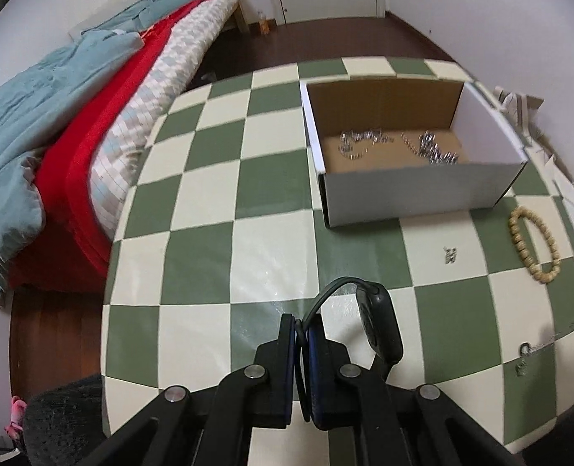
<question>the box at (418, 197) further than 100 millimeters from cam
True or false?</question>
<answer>True</answer>
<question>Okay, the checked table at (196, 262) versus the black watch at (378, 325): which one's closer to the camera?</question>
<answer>It looks like the black watch is nearer.</answer>
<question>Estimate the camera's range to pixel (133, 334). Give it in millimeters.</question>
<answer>Estimated at 205 millimeters.</answer>
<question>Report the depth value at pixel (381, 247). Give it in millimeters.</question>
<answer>Approximately 200 millimeters.</answer>
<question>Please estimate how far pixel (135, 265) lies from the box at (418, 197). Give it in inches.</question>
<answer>Looks like 11.0 inches.</answer>
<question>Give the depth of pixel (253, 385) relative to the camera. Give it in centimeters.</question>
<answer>Estimated at 6.4 centimeters.</answer>
